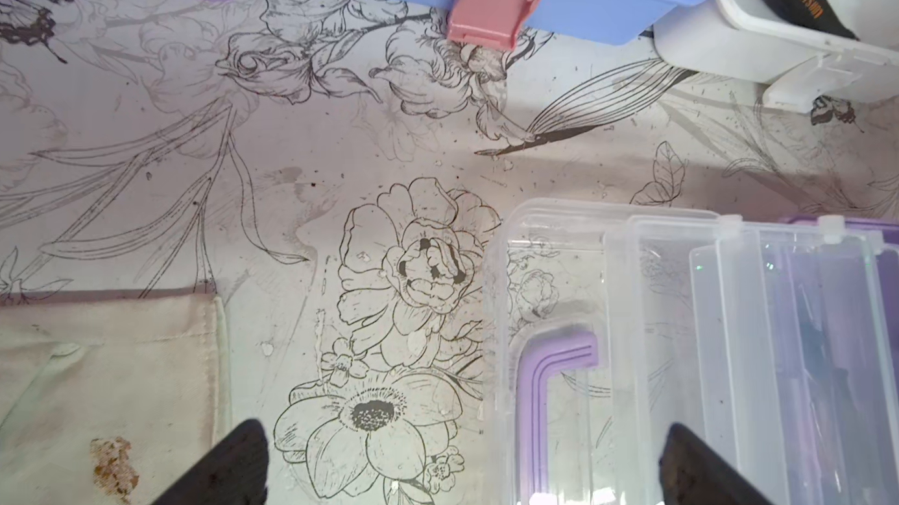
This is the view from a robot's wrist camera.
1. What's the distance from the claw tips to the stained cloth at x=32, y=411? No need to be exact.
9 in
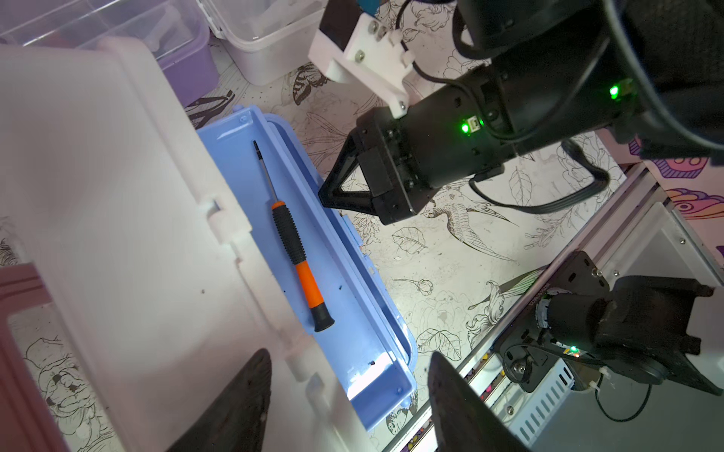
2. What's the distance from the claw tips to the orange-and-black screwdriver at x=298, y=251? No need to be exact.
7 in
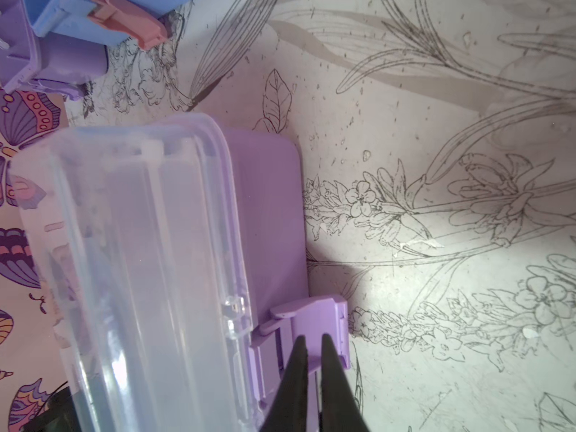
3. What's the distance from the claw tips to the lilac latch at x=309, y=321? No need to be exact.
2 in
